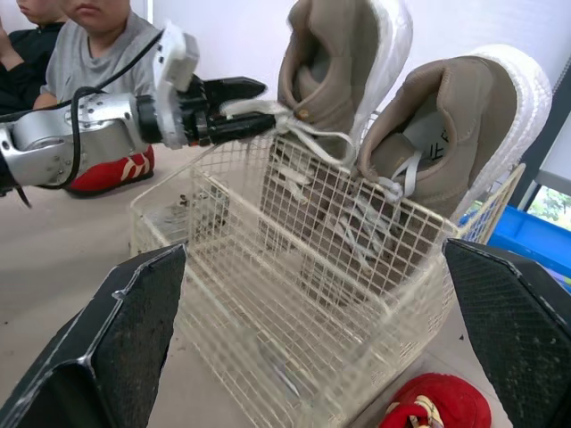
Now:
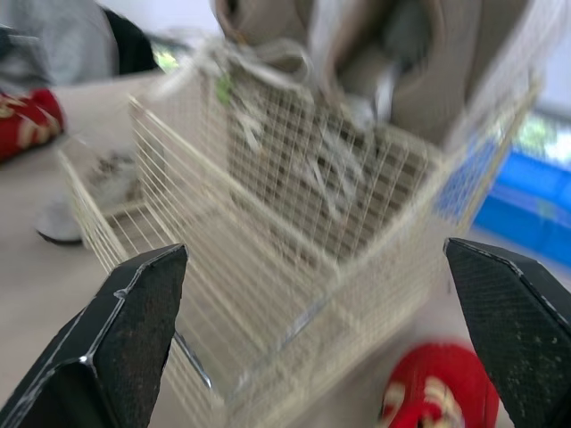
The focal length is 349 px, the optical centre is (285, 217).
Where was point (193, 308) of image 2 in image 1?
[242, 326]
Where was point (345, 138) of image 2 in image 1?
[376, 203]
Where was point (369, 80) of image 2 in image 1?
[400, 164]
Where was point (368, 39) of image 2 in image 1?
[401, 135]
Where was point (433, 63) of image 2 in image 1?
[444, 159]
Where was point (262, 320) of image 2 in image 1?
[297, 344]
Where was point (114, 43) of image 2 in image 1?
hidden
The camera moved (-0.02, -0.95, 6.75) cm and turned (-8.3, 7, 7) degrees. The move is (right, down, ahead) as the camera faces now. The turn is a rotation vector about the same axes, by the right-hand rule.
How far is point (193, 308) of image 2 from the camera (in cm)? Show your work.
Same point in image 1: (242, 326)
Lens distortion: small
Without the rotation = (242, 326) rotated by (8.3, -7, -7) degrees = (211, 281)
Disparity in y = 281 - 308 = -27 px
Pixels from centre = 281 - 217 = 64 px
Depth = (focal length * move down - pixels from centre * move ahead) / disparity = (349 * (-0.95) - 64 * 6.75) / (-27) = (-331.55 - 432) / (-27) = -763.55 / (-27) = 28.3 cm
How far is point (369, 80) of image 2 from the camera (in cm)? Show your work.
Same point in image 1: (400, 164)
Lens distortion: small
Without the rotation = (400, 164) rotated by (8.3, -7, -7) degrees = (347, 102)
Disparity in x = 347 - 369 = -22 px
Pixels from centre = 347 - 285 = 62 px
Depth = (focal length * move right - pixels from centre * move ahead) / disparity = (349 * (-0.02) - 62 * 6.75) / (-22) = (-6.98 - 418.5) / (-22) = -425.48 / (-22) = 19.3 cm
